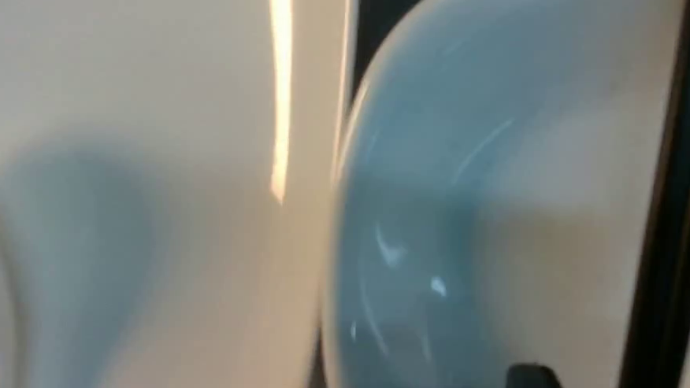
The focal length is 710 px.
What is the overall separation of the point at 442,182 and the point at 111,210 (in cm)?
8.3

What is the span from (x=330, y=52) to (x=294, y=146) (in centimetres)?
2.3

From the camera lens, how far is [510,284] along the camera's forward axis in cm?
16.1

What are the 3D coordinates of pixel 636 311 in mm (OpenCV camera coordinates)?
(63, 25, 148)

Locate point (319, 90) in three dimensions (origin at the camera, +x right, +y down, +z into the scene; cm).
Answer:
(-0.6, -2.4, 16.8)

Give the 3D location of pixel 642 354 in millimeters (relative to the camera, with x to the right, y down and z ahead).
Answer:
(63, 34, 145)

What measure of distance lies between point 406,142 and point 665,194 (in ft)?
0.181

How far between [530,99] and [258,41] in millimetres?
64

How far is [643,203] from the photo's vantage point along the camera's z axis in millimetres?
153

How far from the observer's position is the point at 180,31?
6.81 inches

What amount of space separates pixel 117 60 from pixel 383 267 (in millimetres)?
80

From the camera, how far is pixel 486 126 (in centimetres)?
15.5

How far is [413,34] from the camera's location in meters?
0.145

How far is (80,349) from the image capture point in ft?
0.650

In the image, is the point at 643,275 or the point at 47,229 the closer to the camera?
the point at 643,275

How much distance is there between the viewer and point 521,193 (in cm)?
15.8

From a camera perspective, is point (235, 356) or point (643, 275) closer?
point (643, 275)

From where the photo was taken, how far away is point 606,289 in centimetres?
15.7

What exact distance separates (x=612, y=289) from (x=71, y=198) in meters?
0.137

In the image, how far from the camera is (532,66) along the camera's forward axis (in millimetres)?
149
